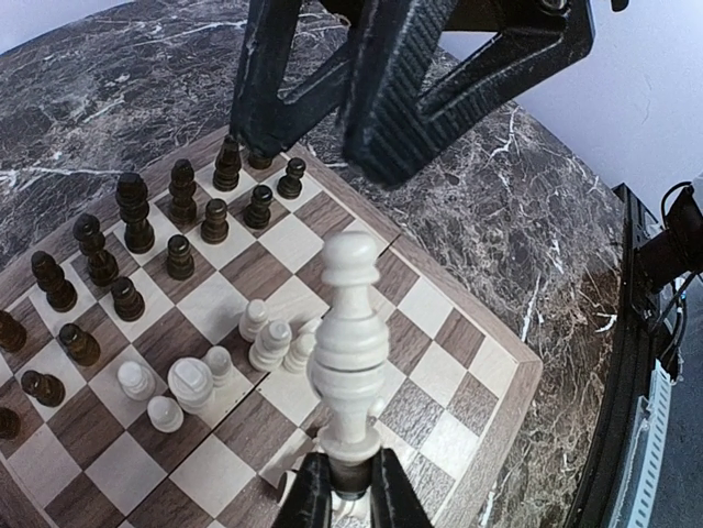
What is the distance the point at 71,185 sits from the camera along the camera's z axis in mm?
218

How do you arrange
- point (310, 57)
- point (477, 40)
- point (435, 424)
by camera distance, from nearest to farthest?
point (435, 424) → point (310, 57) → point (477, 40)

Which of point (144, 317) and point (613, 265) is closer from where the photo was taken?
point (144, 317)

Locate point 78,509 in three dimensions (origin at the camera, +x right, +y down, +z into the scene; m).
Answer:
(-0.119, 0.110, 0.116)

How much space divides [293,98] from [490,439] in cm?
20.9

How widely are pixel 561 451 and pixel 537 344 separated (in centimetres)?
9.2

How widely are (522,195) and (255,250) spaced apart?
0.306 m

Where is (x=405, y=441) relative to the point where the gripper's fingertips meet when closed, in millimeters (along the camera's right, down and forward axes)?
(31, 39, 92)

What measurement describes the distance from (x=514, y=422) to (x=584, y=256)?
252 millimetres

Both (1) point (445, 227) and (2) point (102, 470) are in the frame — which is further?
(1) point (445, 227)

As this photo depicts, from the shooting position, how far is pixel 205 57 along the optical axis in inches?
13.00

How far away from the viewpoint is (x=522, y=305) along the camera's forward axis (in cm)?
29.5

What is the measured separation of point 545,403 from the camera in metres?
0.254

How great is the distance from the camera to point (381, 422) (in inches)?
7.31

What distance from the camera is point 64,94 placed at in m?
0.254

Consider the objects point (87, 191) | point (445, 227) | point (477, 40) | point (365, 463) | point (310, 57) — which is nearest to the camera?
point (365, 463)

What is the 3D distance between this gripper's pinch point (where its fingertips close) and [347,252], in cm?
6.0

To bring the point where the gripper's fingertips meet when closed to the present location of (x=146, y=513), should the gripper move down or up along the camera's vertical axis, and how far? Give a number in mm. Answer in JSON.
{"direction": "down", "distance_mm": 56}

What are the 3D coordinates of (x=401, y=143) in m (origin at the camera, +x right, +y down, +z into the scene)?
(0.011, -0.022, 0.065)

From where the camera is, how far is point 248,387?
17.3cm

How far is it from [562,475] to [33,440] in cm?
34.2

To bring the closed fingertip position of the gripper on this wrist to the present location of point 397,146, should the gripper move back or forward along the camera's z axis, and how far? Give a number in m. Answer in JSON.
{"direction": "back", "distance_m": 0.028}

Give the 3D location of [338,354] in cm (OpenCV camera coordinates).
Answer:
(-0.1, 1.8, 7.4)

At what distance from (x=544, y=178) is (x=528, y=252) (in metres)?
0.148

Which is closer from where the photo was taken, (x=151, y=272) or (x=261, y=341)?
(x=261, y=341)

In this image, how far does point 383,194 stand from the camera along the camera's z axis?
0.305 meters

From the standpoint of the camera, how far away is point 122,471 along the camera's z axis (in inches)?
5.24
